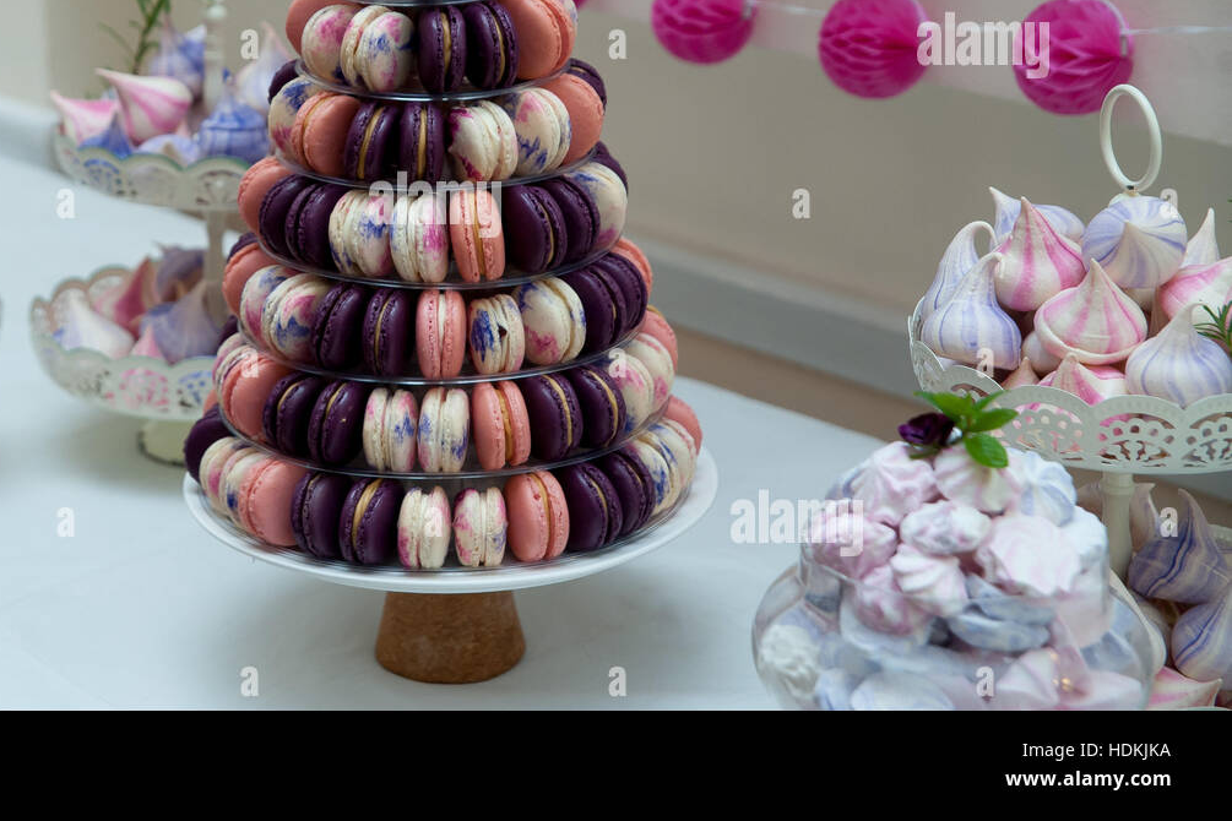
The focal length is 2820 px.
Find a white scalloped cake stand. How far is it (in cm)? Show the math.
Position in the image: (460, 601)
Opposite edges: (221, 543), (707, 510)
Apparent size = √((707 − 221)² + (543 − 510)²) = 487 px
True size ≈ 28.3 cm
Depth = focal length × true size ÷ apparent size = 2820 × 28.3 ÷ 487 = 163.9 cm
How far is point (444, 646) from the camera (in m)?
1.633
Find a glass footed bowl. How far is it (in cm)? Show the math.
Position in the image: (939, 661)
Opposite edges: (752, 641), (1150, 657)
Apparent size = √((1150 − 752)² + (657 − 641)²) = 398 px
True size ≈ 19.7 cm
Depth = focal length × true size ÷ apparent size = 2820 × 19.7 ÷ 398 = 139.6 cm
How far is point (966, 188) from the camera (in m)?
2.182
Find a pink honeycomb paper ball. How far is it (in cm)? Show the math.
Position in the image: (1073, 54)
Opposite edges: (1041, 107), (1106, 0)
Apparent size = √((1106 − 1041)² + (107 − 0)²) = 125 px
True size ≈ 8.2 cm
Depth = focal length × true size ÷ apparent size = 2820 × 8.2 ÷ 125 = 185.0 cm
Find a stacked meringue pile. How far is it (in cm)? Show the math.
Position in the image: (950, 593)
Opposite edges: (771, 591), (1135, 616)
Apparent size = √((1135 − 771)² + (616 − 591)²) = 365 px
True size ≈ 17.9 cm
Depth = focal length × true size ÷ apparent size = 2820 × 17.9 ÷ 365 = 138.3 cm
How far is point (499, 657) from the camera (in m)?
1.648
